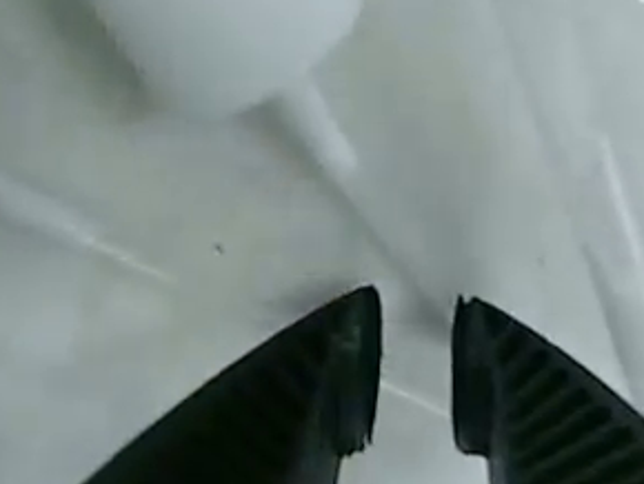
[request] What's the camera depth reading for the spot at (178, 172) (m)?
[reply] 0.132
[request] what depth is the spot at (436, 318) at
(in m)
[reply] 0.137
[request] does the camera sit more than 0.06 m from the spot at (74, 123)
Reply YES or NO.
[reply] YES
